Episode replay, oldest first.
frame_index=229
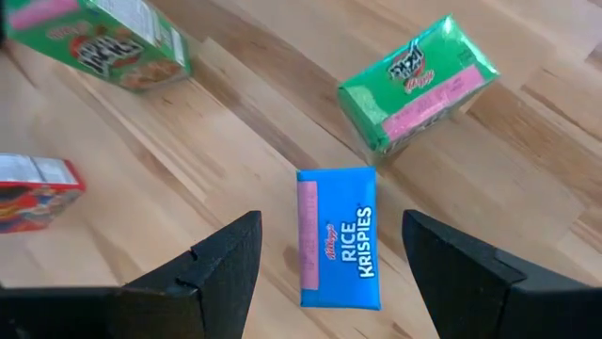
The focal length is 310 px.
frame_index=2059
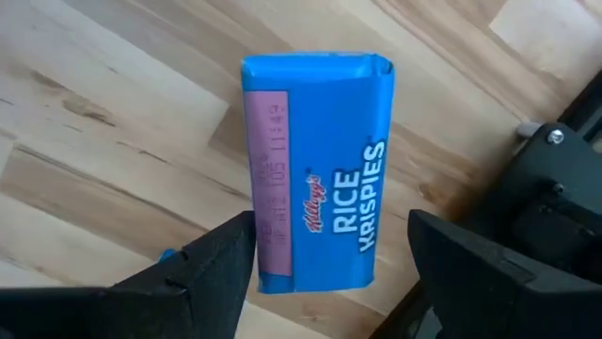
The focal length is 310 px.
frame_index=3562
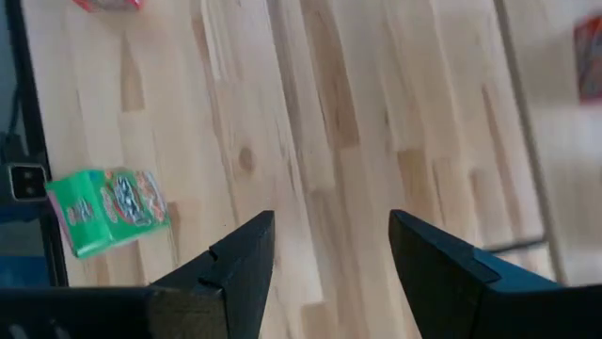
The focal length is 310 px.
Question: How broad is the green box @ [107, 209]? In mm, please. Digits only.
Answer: 76

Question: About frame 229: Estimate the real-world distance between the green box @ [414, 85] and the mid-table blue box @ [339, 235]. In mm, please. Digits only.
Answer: 84

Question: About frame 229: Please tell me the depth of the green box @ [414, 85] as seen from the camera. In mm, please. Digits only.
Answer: 152

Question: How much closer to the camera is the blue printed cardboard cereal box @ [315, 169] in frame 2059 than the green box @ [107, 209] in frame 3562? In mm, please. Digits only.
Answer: 204

